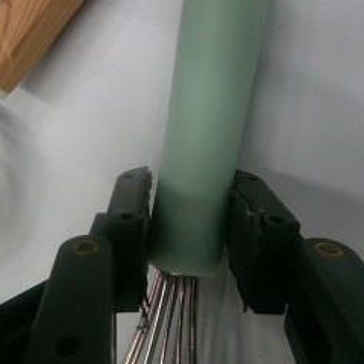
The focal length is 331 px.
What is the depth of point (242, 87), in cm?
8.3
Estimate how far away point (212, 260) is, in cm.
8.9
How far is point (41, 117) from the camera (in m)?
0.134
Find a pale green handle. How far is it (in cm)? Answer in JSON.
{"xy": [203, 129], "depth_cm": 8.4}
